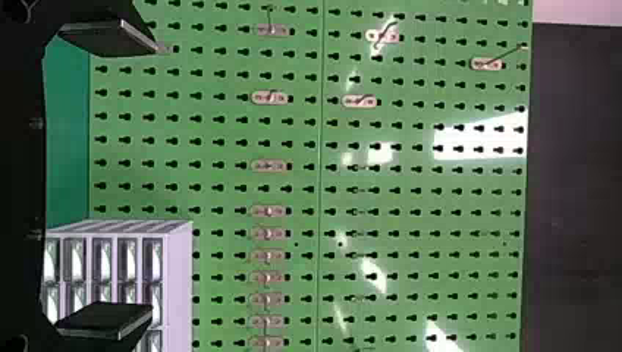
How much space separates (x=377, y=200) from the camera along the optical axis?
2.386ft

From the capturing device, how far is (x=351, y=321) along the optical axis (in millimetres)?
744

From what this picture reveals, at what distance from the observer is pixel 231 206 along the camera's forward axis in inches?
27.61

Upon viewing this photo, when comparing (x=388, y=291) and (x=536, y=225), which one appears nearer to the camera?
(x=388, y=291)

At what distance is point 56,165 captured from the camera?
584mm

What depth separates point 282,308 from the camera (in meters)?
0.717

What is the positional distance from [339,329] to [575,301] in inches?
59.08

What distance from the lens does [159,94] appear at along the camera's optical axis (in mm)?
683

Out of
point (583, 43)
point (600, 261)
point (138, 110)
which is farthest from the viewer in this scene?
point (600, 261)

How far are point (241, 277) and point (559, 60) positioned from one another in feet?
5.356

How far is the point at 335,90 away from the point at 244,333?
58.6 cm

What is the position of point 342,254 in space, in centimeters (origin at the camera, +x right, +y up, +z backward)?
(7.4, -17.4, -72.3)

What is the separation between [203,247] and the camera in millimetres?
698

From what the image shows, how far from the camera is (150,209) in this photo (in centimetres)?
69.9

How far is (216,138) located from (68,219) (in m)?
0.326

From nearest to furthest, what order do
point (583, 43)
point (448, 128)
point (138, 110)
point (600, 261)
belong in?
1. point (138, 110)
2. point (448, 128)
3. point (583, 43)
4. point (600, 261)

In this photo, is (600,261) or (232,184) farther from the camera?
(600,261)

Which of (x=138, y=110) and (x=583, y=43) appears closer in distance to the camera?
(x=138, y=110)

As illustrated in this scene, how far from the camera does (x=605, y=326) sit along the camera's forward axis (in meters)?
1.586

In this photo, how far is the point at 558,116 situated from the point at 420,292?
4.198 ft

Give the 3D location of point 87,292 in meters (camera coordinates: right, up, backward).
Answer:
(-0.378, -0.194, -0.532)

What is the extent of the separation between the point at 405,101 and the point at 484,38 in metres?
0.243

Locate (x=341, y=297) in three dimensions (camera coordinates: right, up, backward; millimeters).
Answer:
(71, -273, -726)
